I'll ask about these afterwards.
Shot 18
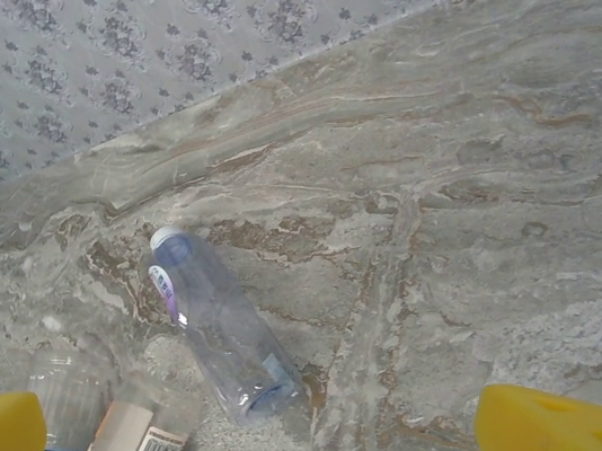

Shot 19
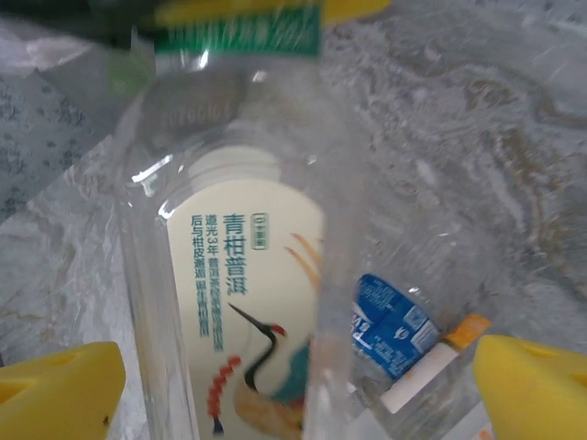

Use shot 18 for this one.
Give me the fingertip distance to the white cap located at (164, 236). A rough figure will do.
30 centimeters
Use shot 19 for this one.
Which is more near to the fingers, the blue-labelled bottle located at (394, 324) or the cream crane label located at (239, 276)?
the cream crane label
